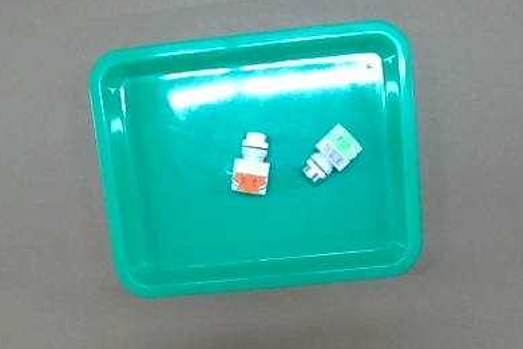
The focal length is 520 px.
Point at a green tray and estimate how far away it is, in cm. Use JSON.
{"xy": [175, 106], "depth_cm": 56.4}
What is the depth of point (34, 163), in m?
0.580
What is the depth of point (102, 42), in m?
0.556
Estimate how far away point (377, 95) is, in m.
0.553
